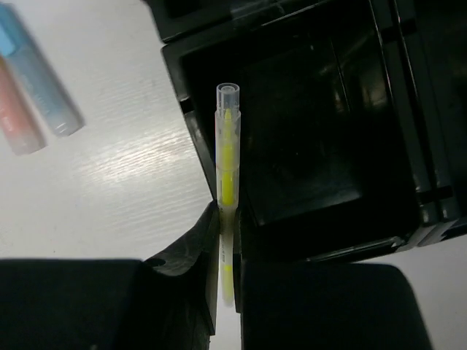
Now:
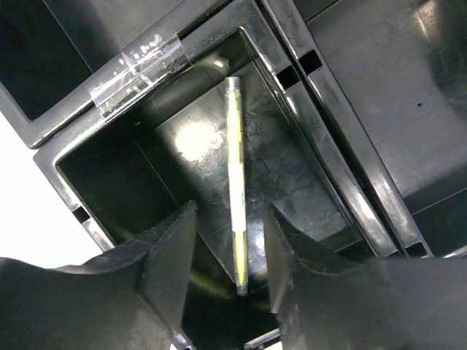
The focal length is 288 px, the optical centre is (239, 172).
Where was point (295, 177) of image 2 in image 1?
[337, 142]
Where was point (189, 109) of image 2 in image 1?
[266, 62]
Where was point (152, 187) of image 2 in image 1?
hidden
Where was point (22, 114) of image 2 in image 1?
[165, 11]
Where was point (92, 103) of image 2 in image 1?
[228, 16]
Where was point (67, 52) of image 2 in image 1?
out of view
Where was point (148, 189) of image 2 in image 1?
hidden
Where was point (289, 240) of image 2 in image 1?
on the gripper
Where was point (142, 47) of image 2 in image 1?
out of view
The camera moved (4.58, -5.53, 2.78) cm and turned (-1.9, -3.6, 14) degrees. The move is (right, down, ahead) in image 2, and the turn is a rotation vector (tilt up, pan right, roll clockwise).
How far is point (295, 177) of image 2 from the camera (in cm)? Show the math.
Same point in image 1: (337, 142)
Lens distortion: small
Without the rotation = (337, 142) rotated by (1.9, 3.6, -14) degrees = (346, 106)
Disparity in y = 106 - 177 = -71 px
Pixels from centre = 106 - 172 = -66 px
Depth = (focal length · move down - pixels from centre · move ahead) / disparity = (288 · (-5.53) - (-66) · 2.78) / (-71) = (-1592.64 - (-183.48)) / (-71) = -1409.16 / (-71) = 19.8 cm
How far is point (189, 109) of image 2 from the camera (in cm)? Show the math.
Same point in image 1: (266, 62)
Lens distortion: small
Without the rotation = (266, 62) rotated by (1.9, 3.6, -14) degrees = (255, 45)
Disparity in x = 255 - 189 = 66 px
Pixels from centre = 255 - 239 = 16 px
Depth = (focal length · move right - pixels from centre · move ahead) / disparity = (288 · 4.58 - 16 · 2.78) / 66 = (1319.04 - 44.48) / 66 = 1274.56 / 66 = 19.3 cm
